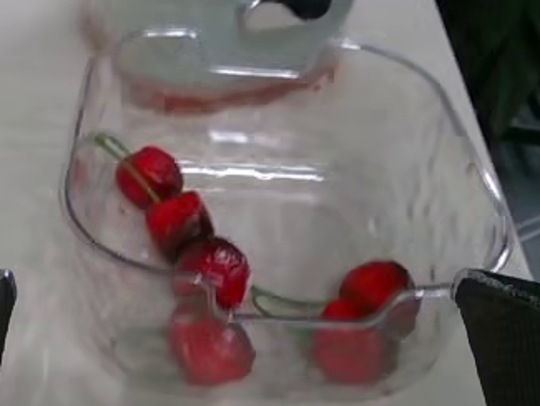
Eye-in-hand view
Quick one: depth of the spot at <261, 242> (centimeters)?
around 31.0 centimeters
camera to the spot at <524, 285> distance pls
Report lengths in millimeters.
around 91 millimeters
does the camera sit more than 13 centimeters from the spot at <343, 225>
yes
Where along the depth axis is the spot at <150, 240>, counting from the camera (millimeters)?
around 294 millimeters
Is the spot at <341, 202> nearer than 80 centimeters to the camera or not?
yes
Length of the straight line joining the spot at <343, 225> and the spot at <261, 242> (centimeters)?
around 4.3 centimeters
